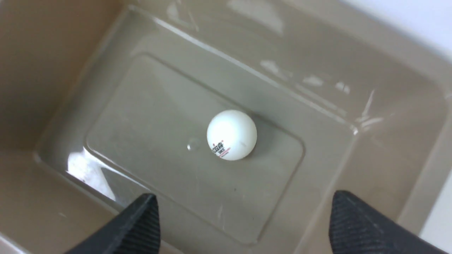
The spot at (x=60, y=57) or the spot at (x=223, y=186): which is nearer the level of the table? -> the spot at (x=223, y=186)
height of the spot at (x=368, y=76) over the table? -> 5 cm
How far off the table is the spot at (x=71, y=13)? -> 5 cm
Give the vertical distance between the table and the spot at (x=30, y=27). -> 7 cm
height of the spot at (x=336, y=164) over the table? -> 0 cm
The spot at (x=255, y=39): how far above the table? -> 2 cm
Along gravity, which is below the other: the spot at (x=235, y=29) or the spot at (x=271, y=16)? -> the spot at (x=235, y=29)
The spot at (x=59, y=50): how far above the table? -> 4 cm
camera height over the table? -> 27 cm
